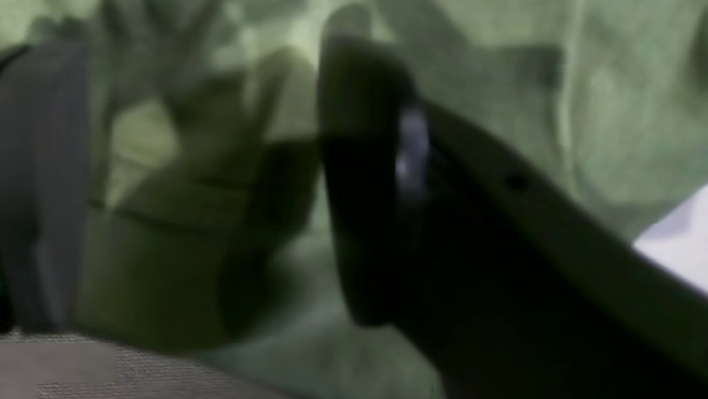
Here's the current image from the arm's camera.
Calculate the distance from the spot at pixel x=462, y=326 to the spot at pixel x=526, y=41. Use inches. roughly 2.4 inches
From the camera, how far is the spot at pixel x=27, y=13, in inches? roughly 4.0 inches
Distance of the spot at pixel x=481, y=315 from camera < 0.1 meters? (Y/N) Y
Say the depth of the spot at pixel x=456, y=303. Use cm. roughly 8.9 centimeters
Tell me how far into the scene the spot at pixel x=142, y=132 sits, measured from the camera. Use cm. roughly 11.3 centimeters
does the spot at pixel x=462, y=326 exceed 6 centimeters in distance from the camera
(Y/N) Y
